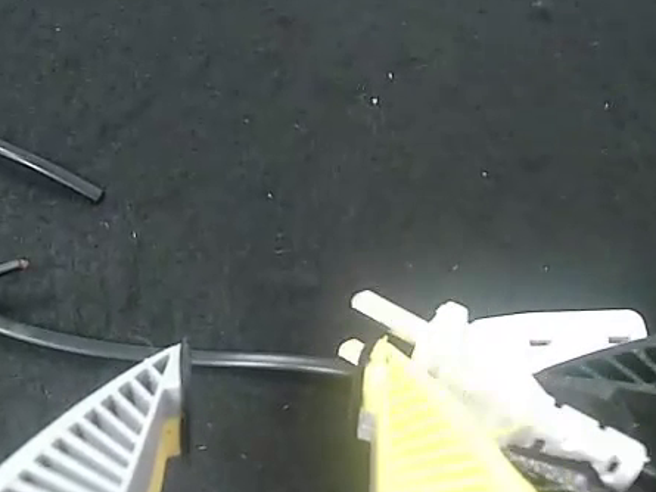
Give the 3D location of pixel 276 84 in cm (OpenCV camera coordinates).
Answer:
(-1.8, -5.8, 24.0)

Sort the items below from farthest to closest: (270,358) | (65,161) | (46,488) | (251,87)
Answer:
(251,87)
(65,161)
(270,358)
(46,488)

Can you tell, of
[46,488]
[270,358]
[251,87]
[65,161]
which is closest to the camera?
[46,488]

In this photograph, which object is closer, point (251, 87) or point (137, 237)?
point (137, 237)

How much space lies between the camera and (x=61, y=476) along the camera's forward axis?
86mm

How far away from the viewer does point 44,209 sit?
202 millimetres

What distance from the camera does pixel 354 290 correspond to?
20.8cm

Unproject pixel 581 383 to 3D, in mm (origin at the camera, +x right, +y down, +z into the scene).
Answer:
(44, 24, 122)

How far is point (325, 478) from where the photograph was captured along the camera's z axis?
180 mm

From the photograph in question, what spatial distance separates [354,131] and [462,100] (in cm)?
4.4

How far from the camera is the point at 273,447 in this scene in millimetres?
182

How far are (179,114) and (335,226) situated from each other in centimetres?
6.7

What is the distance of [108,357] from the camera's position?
0.18m

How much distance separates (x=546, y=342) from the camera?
18.5 centimetres

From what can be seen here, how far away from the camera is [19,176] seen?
0.677 feet

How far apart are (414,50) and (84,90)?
0.12 meters

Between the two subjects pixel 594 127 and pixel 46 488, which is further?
pixel 594 127

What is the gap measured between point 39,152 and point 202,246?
0.06 metres

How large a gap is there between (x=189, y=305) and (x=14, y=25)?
0.419 feet

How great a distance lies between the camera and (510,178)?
9.37 inches

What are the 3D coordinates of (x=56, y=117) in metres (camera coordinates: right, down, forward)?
(-0.091, -0.044, 0.219)

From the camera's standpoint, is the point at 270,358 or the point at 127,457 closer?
the point at 127,457
